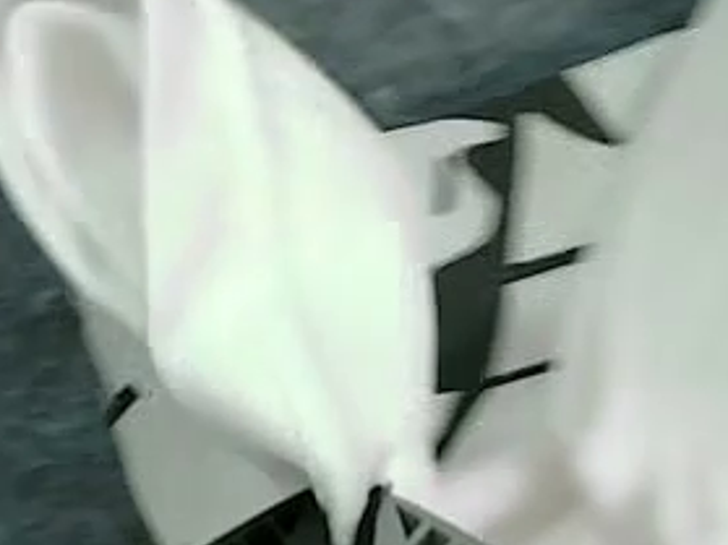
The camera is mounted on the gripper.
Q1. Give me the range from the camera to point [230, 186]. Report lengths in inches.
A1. roughly 5.7 in

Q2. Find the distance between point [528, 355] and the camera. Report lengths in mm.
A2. roughly 186 mm

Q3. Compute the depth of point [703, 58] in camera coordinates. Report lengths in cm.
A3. roughly 19.2 cm

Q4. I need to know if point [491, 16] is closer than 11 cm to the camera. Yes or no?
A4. no

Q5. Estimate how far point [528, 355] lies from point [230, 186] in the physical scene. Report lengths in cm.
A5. roughly 6.3 cm

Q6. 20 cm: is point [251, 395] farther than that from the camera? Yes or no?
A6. no

